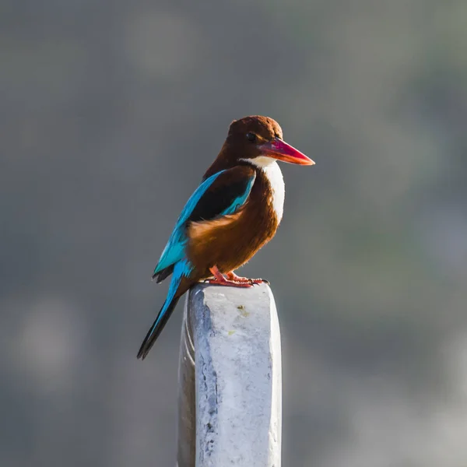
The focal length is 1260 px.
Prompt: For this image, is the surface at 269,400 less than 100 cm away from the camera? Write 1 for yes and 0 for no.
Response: 1

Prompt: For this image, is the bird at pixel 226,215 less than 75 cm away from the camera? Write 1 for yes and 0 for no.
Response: 0

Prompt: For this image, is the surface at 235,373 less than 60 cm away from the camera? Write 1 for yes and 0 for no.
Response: 0

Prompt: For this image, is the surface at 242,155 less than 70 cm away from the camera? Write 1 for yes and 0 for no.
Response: 0

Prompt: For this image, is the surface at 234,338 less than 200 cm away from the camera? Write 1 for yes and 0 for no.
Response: 1

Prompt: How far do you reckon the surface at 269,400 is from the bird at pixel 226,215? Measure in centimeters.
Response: Looks like 36.1 cm.

